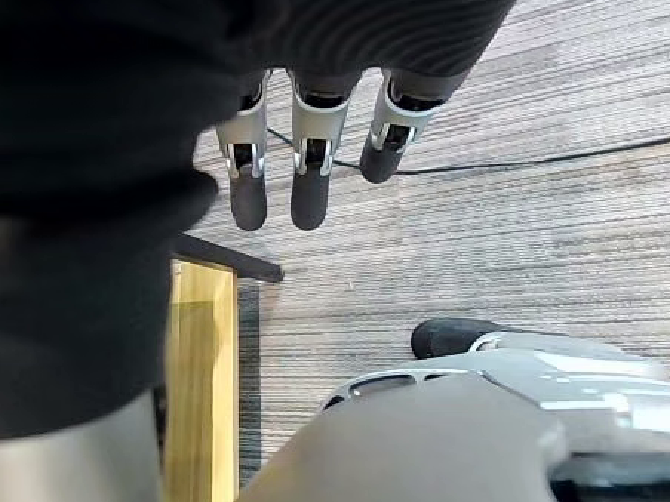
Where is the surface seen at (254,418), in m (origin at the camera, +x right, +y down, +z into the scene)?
(-0.117, 0.238, 0.635)

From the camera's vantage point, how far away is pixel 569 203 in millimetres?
532

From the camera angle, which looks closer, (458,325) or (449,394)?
(449,394)

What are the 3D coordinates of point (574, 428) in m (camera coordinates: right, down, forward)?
(0.055, 0.041, 0.113)

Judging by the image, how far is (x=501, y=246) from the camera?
55.1cm

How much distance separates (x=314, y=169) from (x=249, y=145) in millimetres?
28

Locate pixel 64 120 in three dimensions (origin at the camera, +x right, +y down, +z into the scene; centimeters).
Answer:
(-2.6, -1.3, 4.0)

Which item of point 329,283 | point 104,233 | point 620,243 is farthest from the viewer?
point 329,283

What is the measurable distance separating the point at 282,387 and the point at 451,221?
0.319 meters

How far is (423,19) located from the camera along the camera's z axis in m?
0.070

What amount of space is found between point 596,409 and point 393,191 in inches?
19.68

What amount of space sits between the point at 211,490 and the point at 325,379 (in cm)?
19.2

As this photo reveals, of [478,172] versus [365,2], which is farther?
[478,172]

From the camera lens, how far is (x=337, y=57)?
75 millimetres

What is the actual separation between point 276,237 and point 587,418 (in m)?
0.565

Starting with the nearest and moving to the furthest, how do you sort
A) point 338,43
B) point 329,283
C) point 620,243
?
point 338,43 → point 620,243 → point 329,283

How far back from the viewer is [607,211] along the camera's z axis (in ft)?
1.700

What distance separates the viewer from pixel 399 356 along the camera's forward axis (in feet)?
1.893

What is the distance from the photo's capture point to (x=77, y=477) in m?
0.053

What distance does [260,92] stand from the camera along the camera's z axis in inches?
4.27

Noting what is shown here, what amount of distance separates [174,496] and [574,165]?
24.39 inches

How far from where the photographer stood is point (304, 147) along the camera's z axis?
143mm

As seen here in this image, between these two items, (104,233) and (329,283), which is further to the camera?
(329,283)
